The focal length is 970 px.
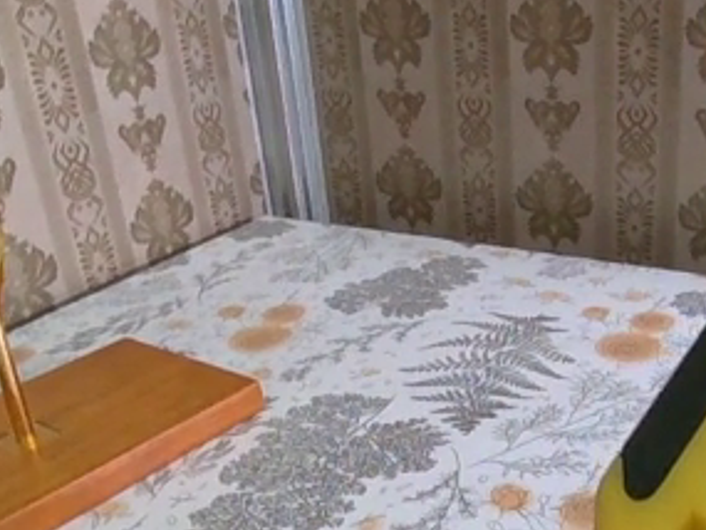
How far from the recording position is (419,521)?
0.432m

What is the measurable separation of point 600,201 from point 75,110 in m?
0.397

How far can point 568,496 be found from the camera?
0.436m

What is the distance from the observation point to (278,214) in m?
0.932

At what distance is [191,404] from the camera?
0.529m

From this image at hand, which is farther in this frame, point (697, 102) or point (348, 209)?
point (348, 209)

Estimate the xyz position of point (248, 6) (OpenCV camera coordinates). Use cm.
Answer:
(-8.3, -21.5, 87.1)

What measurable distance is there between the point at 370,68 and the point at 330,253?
17.4 cm

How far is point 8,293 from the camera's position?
0.720m

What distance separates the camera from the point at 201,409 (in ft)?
1.722

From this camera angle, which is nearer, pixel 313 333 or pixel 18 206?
pixel 313 333

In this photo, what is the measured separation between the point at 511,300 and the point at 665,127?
0.600 feet

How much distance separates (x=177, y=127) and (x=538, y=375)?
1.339 ft

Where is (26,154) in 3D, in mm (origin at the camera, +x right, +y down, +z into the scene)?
(-222, -73, 724)

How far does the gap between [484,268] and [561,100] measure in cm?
14.8

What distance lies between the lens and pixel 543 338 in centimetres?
60.0

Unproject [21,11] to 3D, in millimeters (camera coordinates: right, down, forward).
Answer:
(-217, -166, 712)

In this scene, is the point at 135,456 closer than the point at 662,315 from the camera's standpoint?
Yes

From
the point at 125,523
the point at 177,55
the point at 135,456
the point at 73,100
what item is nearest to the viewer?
the point at 125,523

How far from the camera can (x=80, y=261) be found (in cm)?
76.8

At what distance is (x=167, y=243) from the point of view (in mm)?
835

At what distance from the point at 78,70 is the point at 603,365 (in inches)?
17.23

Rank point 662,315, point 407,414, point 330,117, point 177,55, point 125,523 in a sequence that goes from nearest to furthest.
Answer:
point 125,523
point 407,414
point 662,315
point 177,55
point 330,117
